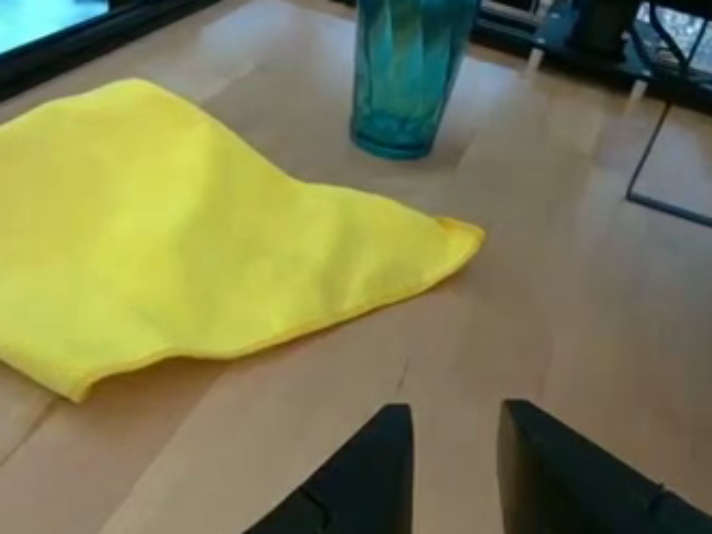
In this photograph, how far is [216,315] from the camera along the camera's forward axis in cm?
33.7

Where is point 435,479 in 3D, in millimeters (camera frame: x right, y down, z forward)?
(33, 89, 285)

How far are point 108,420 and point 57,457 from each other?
25 mm

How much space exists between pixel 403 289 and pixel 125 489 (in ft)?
0.59

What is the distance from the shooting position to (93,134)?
0.39m

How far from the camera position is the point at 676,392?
35.3 cm

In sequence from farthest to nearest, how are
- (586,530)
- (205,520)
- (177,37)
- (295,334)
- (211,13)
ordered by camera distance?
(211,13) > (177,37) > (295,334) > (205,520) > (586,530)

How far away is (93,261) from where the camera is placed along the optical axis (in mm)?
350

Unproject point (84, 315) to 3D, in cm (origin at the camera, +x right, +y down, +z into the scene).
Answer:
(-12.1, 2.2, 31.5)

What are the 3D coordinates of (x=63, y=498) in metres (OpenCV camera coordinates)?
(-0.107, 0.085, 0.253)

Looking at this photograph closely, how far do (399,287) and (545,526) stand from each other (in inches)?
11.92

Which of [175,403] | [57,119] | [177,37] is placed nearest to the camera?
[175,403]

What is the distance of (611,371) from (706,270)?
0.498 feet

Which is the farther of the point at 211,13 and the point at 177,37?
the point at 211,13

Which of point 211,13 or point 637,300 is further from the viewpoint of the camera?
point 211,13

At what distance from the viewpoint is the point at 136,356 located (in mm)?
292

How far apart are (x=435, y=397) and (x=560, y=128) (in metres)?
0.37

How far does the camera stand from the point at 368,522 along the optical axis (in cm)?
6.5

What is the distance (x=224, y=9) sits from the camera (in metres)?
0.70

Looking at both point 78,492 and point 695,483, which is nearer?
point 78,492

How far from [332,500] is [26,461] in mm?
235

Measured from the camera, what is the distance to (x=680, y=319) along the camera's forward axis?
1.338 ft

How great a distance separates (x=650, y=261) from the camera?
0.46 metres
